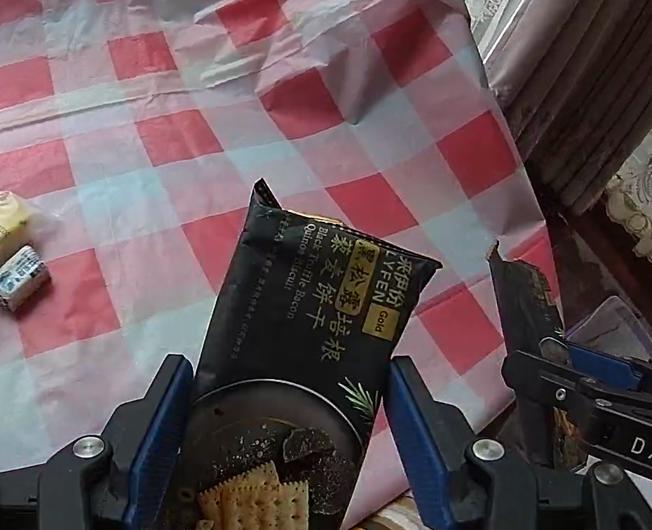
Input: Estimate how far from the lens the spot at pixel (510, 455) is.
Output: roughly 7.5 cm
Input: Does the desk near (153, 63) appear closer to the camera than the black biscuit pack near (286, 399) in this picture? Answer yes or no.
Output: no
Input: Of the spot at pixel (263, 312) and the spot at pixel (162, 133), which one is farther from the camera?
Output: the spot at pixel (162, 133)
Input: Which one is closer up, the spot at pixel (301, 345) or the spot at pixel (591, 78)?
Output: the spot at pixel (301, 345)
